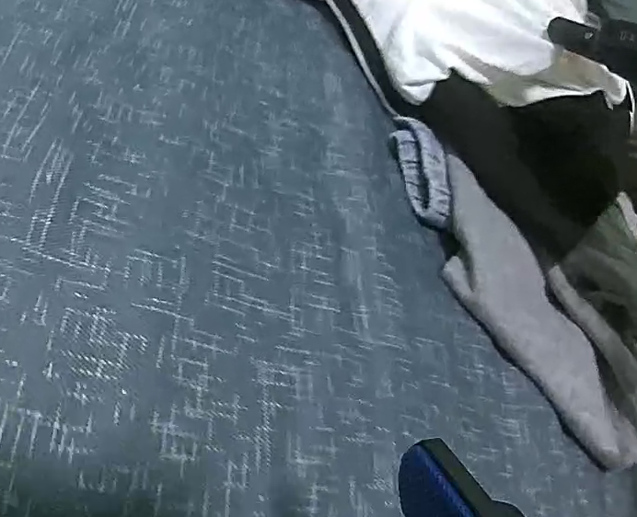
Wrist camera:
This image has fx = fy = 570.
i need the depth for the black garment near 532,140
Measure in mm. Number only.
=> 369
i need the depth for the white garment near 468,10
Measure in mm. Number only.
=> 405
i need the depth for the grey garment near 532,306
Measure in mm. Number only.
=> 321
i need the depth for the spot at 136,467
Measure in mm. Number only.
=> 156
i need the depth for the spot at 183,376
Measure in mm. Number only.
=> 184
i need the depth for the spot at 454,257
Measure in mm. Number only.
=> 320
